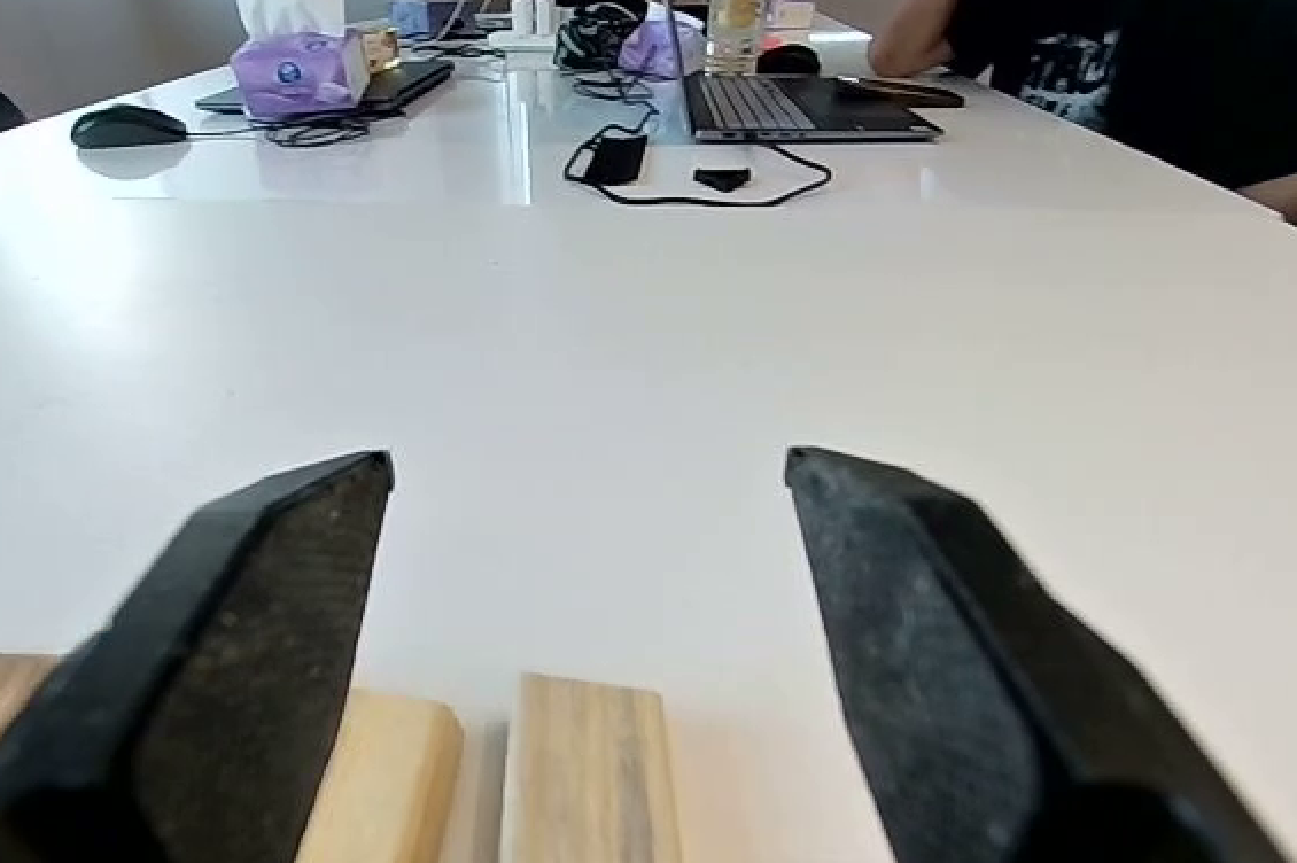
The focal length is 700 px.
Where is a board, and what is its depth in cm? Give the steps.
Location: (588, 845)
Edges: (506, 806), (673, 806)
Apparent size = 673 - 506 = 167 px
Physical size ≈ 3.1 cm
Depth = focal length × physical size / apparent size = 700 × 3.1 / 167 = 13.0 cm
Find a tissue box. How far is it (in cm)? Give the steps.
Location: (308, 72)
Edges: (237, 82), (365, 66)
Apparent size = √((365 - 237)² + (82 - 66)²) = 129 px
Physical size ≈ 12.1 cm
Depth = focal length × physical size / apparent size = 700 × 12.1 / 129 = 65.7 cm
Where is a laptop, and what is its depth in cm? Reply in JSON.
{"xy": [731, 106], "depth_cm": 68.1}
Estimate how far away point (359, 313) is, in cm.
33.8
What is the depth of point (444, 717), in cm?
14.3
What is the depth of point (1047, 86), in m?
0.789
